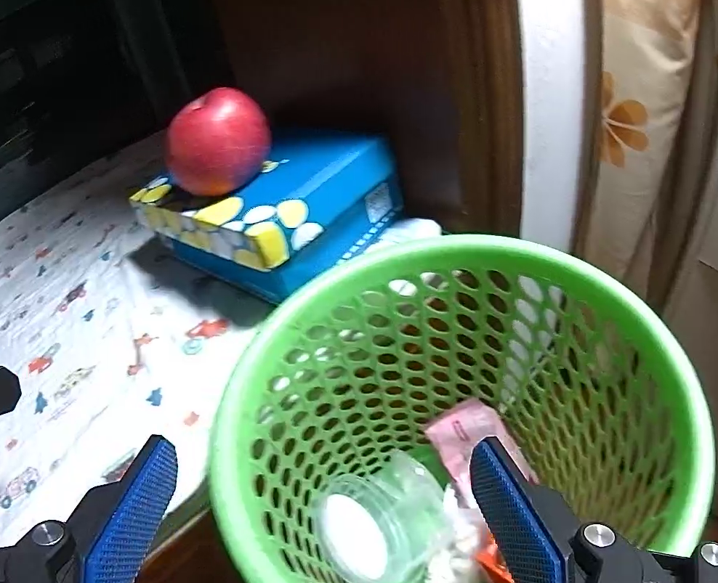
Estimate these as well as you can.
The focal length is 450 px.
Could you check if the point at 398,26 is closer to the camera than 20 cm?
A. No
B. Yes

A

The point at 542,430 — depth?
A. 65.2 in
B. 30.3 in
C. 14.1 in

C

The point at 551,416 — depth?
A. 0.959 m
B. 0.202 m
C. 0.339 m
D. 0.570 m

C

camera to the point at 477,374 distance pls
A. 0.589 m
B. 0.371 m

B

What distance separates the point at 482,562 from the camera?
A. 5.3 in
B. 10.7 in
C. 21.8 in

B

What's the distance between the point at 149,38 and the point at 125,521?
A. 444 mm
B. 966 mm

B

